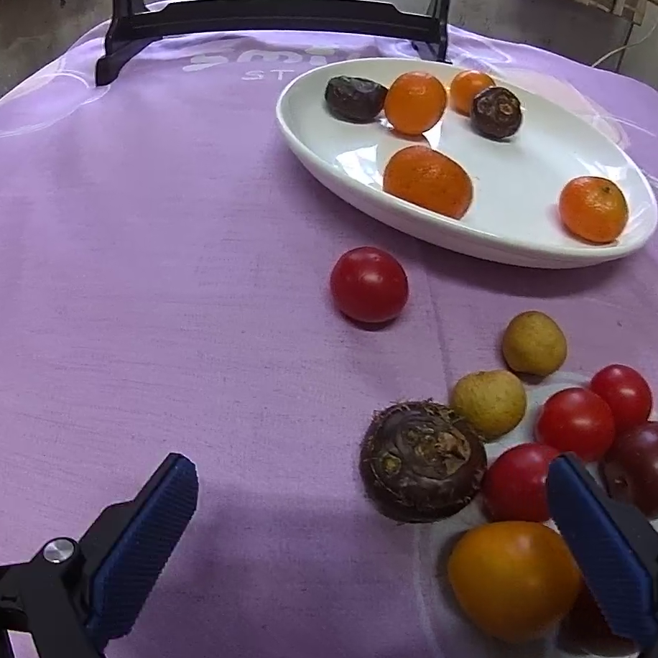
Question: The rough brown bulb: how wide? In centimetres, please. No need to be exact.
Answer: 4

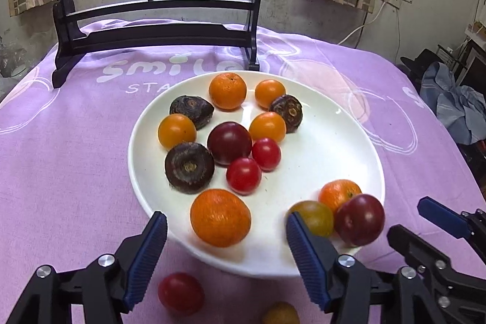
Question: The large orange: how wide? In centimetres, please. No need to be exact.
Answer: 4

